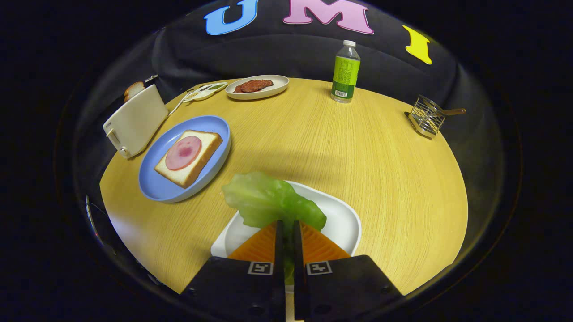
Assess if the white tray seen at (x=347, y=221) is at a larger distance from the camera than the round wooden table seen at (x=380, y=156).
No.
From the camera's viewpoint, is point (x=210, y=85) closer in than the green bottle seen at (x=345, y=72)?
No.
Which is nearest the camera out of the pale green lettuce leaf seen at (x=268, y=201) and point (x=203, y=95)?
The pale green lettuce leaf seen at (x=268, y=201).
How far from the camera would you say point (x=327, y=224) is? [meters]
Roughly 0.154 meters.
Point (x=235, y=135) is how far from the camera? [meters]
Roughly 0.257 meters.
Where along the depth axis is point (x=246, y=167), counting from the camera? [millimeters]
Roughly 210 millimeters.
